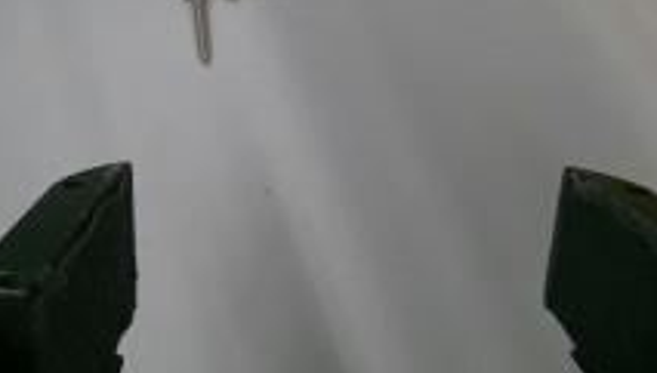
[INFO] measured depth of the spot at (417, 94) (inches): 7.5
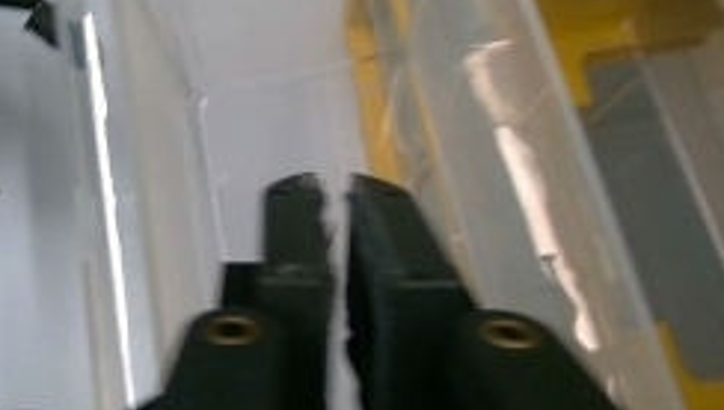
[INFO] measured depth of the spot at (1, 194) (inches): 15.0
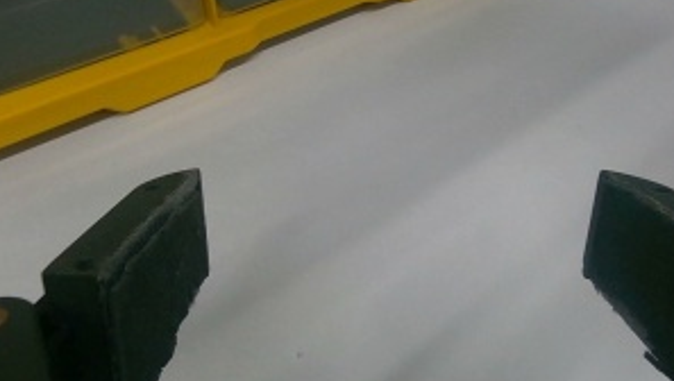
[INFO] measured depth of the spot at (32, 41) (inches): 8.6
